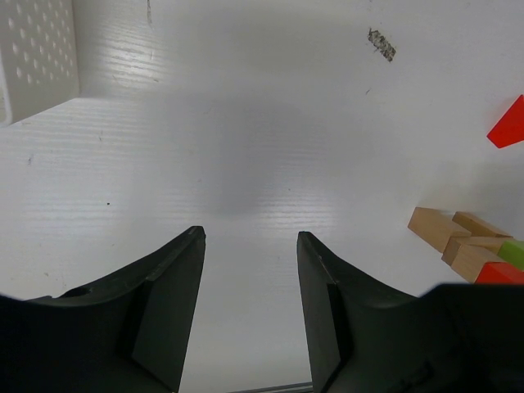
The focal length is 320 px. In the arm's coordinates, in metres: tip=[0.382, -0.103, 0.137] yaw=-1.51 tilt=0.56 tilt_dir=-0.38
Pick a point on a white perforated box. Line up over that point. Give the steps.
White perforated box: at (38, 70)
Spot straight below the gripper: (215, 165)
Offset right in the image ≈ -0.090 m
Offset up in the image ≈ 0.072 m
Image right, in the arm's axes = (cos(yaw), sin(yaw)) = (cos(-1.51), sin(-1.51)) = (0.061, -0.998)
Image up, in the arm's axes = (-sin(yaw), cos(yaw)) = (0.998, 0.061)
Move = offset right × image right + offset up × image up = -0.090 × (0.061, -0.998) + 0.072 × (0.998, 0.061) = (0.066, 0.094) m
Target = tip + move = (0.382, -0.103) + (0.066, 0.094) = (0.448, -0.009) m
Distance to move = √(0.066² + 0.094²) = 0.115 m
Lined up to begin with (within 0.02 m)? 0.115 ≥ 0.02, so no
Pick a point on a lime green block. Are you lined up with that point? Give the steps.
Lime green block: at (512, 250)
Spot straight below the gripper: (215, 165)
Offset right in the image ≈ 0.248 m
Offset up in the image ≈ -0.074 m
Image right, in the arm's axes = (cos(yaw), sin(yaw)) = (cos(-1.51), sin(-1.51)) = (0.061, -0.998)
Image up, in the arm's axes = (-sin(yaw), cos(yaw)) = (0.998, 0.061)
Move = offset right × image right + offset up × image up = 0.248 × (0.061, -0.998) + (-0.074) × (0.998, 0.061) = (-0.059, -0.252) m
Target = tip + move = (0.382, -0.103) + (-0.059, -0.252) = (0.323, -0.355) m
Distance to move = √((-0.059)² + (-0.252)²) = 0.259 m
Lined up (within 0.02 m)? 0.259 ≥ 0.02, so no
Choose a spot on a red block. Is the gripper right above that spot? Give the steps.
Red block: at (508, 131)
Spot straight below the gripper: (215, 165)
Offset right in the image ≈ 0.277 m
Offset up in the image ≈ 0.019 m
Image right, in the arm's axes = (cos(yaw), sin(yaw)) = (cos(-1.51), sin(-1.51)) = (0.061, -0.998)
Image up, in the arm's axes = (-sin(yaw), cos(yaw)) = (0.998, 0.061)
Move = offset right × image right + offset up × image up = 0.277 × (0.061, -0.998) + 0.019 × (0.998, 0.061) = (0.036, -0.275) m
Target = tip + move = (0.382, -0.103) + (0.036, -0.275) = (0.418, -0.378) m
Distance to move = √(0.036² + (-0.275)²) = 0.277 m
Lined up (within 0.02 m)? 0.277 ≥ 0.02, so no
